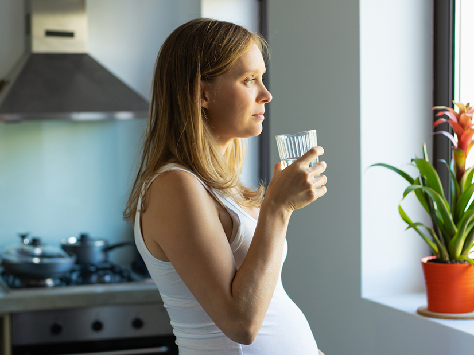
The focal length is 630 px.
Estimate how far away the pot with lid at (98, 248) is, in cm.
279.9
